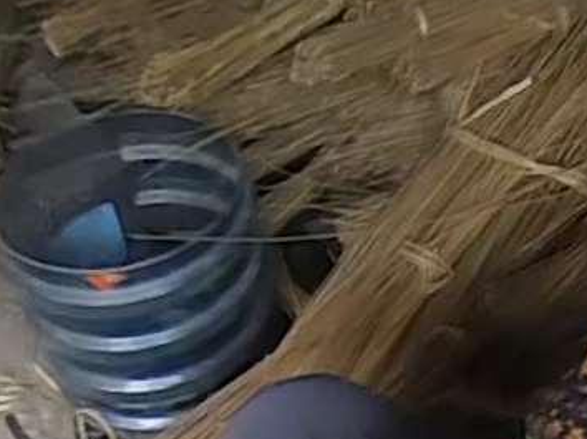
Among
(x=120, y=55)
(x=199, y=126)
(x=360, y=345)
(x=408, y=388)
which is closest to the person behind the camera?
(x=408, y=388)

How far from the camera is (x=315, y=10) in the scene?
112.1cm

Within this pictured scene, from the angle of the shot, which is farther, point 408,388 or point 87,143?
point 87,143

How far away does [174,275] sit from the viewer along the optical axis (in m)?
0.906

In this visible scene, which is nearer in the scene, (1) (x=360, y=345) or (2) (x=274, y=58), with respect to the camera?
(1) (x=360, y=345)

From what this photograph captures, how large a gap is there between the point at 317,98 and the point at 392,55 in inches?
3.77

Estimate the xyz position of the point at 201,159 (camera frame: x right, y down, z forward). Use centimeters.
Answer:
(-10.1, -6.5, 106.3)

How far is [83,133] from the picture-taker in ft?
3.445

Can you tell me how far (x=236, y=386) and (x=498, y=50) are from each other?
0.464m

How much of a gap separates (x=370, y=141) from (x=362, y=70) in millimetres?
88

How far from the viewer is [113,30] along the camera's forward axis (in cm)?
118.4

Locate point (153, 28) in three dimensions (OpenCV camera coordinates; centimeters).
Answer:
(-17.0, -23.1, 119.3)

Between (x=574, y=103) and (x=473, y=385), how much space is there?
1.146 ft

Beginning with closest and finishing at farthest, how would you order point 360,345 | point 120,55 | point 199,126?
point 360,345 < point 199,126 < point 120,55

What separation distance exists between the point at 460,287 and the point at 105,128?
41.7 cm

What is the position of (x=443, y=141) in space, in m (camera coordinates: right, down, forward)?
(0.162, -0.084, 1.021)

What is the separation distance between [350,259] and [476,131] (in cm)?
19.0

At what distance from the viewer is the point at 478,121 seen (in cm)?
101.8

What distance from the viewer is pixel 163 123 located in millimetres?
1048

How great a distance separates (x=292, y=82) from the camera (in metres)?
1.063

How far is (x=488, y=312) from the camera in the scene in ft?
2.834

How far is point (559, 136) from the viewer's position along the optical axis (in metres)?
0.971

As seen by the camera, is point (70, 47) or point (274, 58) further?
point (70, 47)
